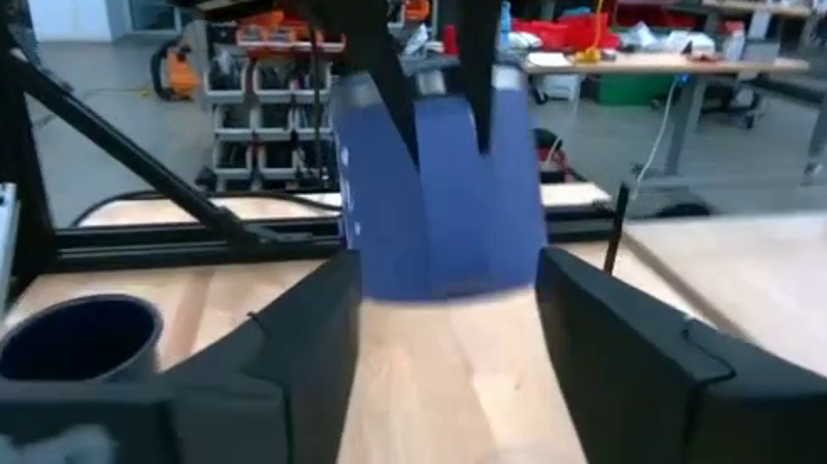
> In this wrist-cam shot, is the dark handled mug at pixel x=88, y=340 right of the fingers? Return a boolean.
False
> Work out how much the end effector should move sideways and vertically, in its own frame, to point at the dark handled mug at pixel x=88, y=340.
It's 9.2 inches left and 7.6 inches down in the gripper's frame.
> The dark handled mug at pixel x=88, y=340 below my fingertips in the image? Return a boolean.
True.
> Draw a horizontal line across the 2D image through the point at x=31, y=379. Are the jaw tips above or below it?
The jaw tips appear above the point at x=31, y=379 in the 2D image.
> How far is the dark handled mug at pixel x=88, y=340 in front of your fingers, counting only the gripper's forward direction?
Roughly 9.0 inches ahead of the tips.
